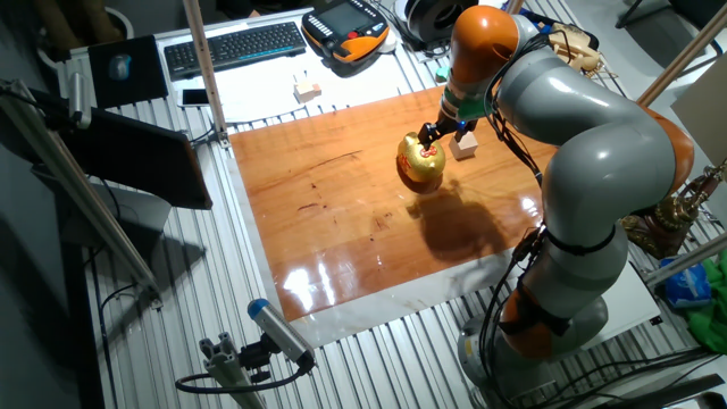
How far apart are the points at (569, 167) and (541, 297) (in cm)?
29.0
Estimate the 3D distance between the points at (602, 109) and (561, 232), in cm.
19.9
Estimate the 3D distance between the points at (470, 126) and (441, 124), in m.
0.114
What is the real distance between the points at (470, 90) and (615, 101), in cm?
33.6
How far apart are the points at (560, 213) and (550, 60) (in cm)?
27.5
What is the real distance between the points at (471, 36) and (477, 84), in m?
0.118
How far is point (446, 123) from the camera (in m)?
1.213
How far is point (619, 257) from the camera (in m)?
0.817
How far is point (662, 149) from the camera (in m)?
0.703
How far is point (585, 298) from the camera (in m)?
0.870
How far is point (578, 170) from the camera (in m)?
0.706
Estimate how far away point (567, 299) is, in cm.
87.9
